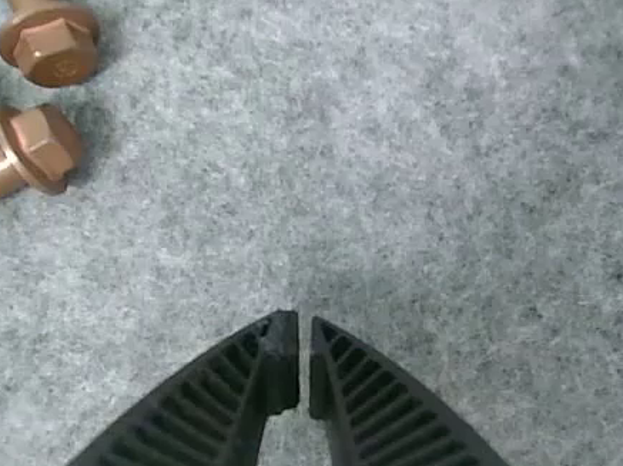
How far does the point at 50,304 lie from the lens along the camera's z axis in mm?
144

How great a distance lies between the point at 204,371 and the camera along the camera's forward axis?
0.363 ft

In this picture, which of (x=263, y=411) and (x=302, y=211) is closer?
(x=263, y=411)

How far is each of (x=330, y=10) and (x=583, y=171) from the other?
0.068 meters

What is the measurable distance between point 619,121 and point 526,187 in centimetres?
2.6

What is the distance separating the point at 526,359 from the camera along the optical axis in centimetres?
13.8

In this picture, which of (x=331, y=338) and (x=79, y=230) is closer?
(x=331, y=338)

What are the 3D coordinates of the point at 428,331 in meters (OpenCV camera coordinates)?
(0.026, 0.022, 0.140)

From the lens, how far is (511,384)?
0.138 metres

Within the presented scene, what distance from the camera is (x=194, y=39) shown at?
148 millimetres

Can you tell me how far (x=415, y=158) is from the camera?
0.471 ft

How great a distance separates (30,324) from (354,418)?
3.14 inches

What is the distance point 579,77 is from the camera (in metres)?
0.144

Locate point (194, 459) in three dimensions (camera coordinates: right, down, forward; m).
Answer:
(-0.016, 0.032, 0.091)

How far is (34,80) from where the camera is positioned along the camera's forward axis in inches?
5.46

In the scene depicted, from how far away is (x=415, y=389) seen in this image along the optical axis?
0.106m

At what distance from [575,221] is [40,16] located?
0.122 metres

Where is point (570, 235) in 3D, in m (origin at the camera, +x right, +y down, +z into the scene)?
(0.058, 0.001, 0.140)

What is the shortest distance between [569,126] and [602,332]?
4.7 cm

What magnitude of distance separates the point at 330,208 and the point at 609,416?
0.247 ft

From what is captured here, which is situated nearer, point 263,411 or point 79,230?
point 263,411
